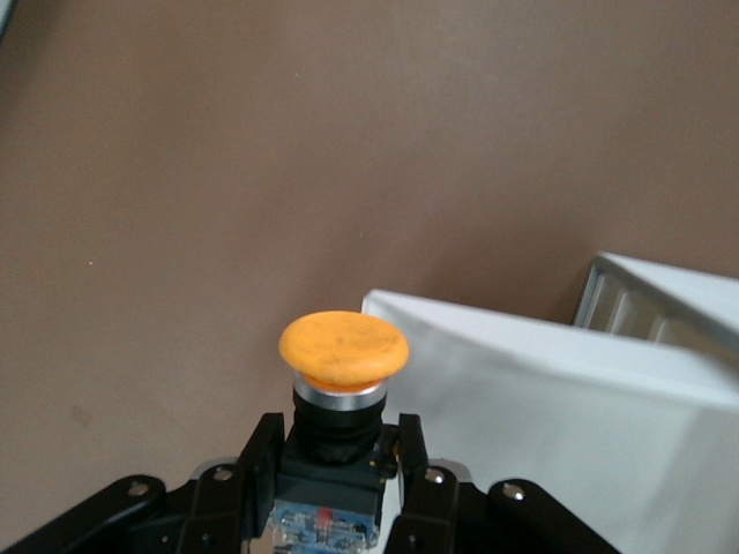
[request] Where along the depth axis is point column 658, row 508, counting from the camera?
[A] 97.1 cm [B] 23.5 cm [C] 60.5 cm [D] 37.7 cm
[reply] B
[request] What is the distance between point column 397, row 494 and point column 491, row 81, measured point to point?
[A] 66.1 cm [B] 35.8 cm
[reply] B
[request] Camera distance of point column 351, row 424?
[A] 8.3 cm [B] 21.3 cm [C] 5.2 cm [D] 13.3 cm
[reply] D
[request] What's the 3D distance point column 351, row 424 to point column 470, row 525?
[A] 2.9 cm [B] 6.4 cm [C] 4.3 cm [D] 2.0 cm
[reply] C
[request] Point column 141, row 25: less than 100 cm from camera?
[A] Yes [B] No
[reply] A
